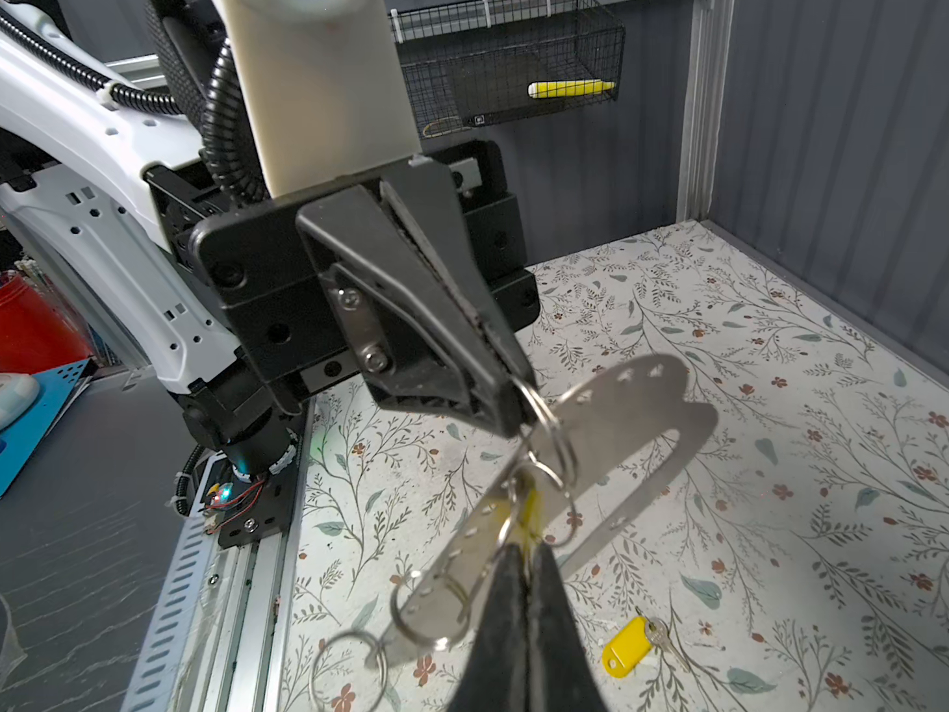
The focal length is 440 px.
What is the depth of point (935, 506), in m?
0.39
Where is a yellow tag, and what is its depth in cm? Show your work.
Pixel: (627, 648)
Opposite edges: (607, 670), (645, 630)
Size in pixels = sqrt((645 - 607)**2 + (670 - 630)**2) = 55 px
True size ~ 4.0 cm
Depth = focal length * true size / size in pixels = 440 * 4.0 / 55 = 32.0 cm
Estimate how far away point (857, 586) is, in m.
0.35
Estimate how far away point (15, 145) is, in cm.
31.0
